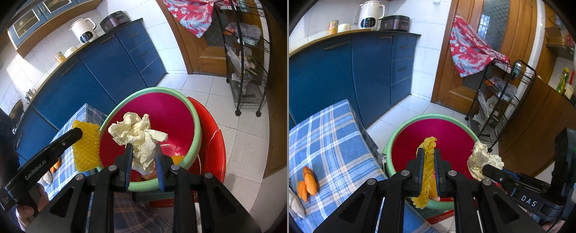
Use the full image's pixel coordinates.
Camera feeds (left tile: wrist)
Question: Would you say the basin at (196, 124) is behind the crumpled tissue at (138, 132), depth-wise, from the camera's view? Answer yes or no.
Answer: yes

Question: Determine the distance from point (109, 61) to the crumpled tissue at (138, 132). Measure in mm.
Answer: 841 millimetres

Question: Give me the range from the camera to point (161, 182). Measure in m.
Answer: 0.071 metres

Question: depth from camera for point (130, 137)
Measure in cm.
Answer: 11.7 centimetres

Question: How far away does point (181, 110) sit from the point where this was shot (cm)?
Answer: 26.0 centimetres

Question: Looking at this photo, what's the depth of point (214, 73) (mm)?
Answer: 888 millimetres

